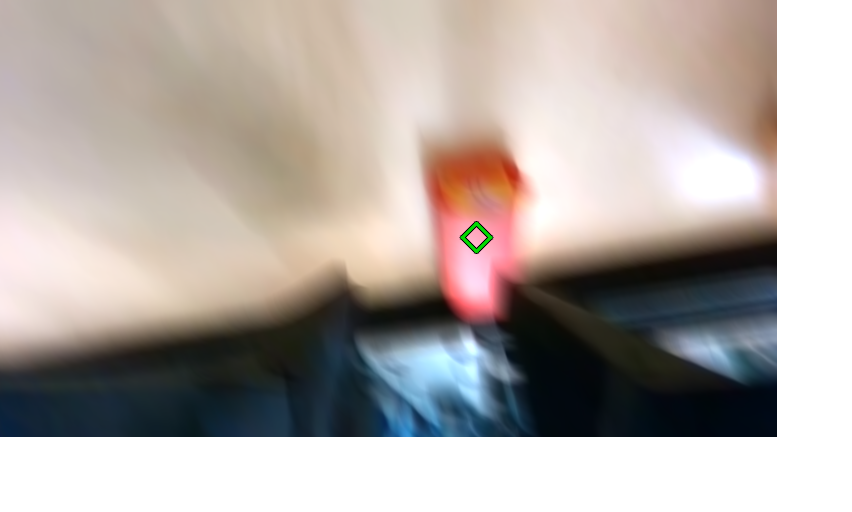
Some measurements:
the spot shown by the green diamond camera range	10.9 cm.
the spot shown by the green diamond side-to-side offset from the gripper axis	Right: 1.3 cm.
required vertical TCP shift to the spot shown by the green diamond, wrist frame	Up: 1.3 cm.
